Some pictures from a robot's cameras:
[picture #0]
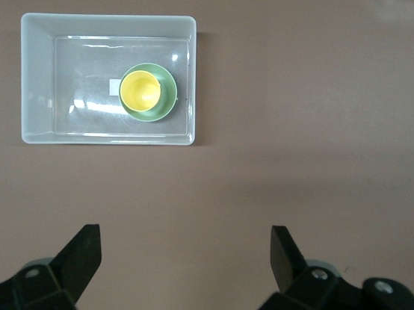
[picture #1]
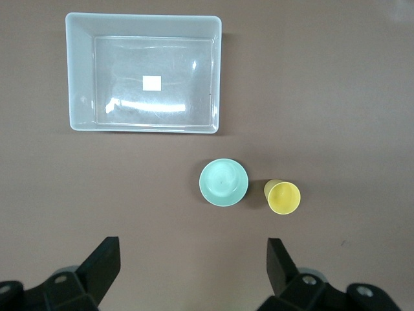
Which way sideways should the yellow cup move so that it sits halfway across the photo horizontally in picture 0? right
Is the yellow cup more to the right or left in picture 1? right
